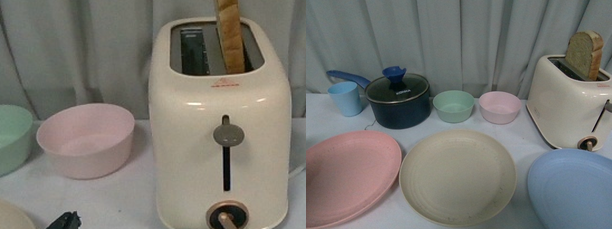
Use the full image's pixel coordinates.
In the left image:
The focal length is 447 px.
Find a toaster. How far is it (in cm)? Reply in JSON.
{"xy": [185, 122], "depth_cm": 36.6}
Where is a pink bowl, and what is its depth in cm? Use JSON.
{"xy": [85, 138], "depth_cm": 58.6}
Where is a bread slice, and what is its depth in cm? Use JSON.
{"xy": [227, 10], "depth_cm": 40.9}
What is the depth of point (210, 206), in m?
0.400
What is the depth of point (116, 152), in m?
0.517
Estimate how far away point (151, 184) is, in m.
0.513
